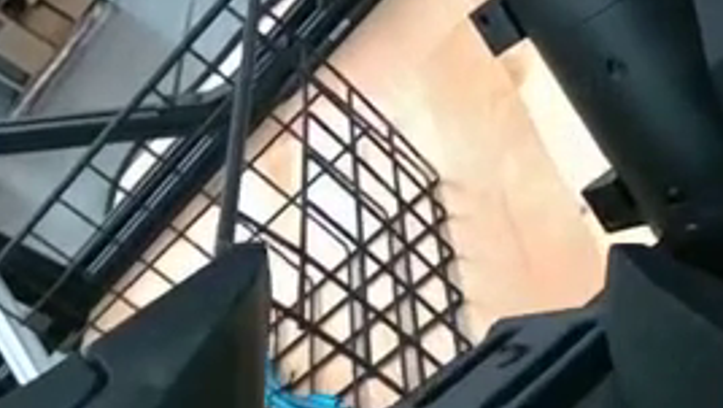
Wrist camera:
Looking at this photo, what's the depth of the spot at (219, 317) in inches? -> Maybe 3.3 inches.
Estimate depth: the spot at (52, 47). [inches] -> About 160.4 inches from the camera.
Would the spot at (254, 158) be more than 10 inches from the camera in this shot? -> Yes
what depth is the spot at (659, 390) at
[inches] -> The camera is 3.7 inches from the spot at (659, 390).
the depth at the spot at (31, 58) in inches? -> Maybe 159.6 inches.
how far is it the spot at (31, 58) to the spot at (254, 158)
[inches] -> Close to 152.0 inches.
